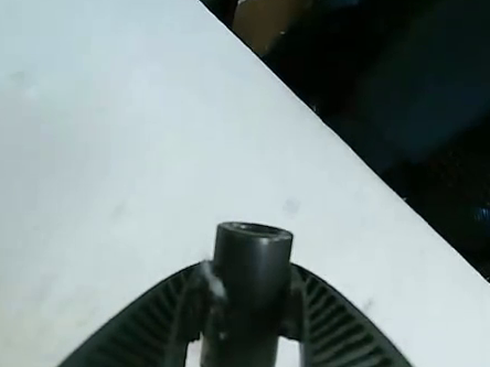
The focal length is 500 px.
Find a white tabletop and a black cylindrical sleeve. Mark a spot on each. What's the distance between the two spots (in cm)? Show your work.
White tabletop: pixel (31, 129), depth: about 38.2 cm
Black cylindrical sleeve: pixel (249, 316), depth: about 12.4 cm
Difference across the image: about 19.0 cm
Depth difference = 38.2 - 12.4 = 25.8 cm
Total distance = sqrt(difference across the image^2 + depth difference^2) = sqrt(19.0^2 + 25.8^2) = 32.0 cm
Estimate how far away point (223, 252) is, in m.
0.126
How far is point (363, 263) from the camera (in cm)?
43.6
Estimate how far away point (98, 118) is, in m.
0.404
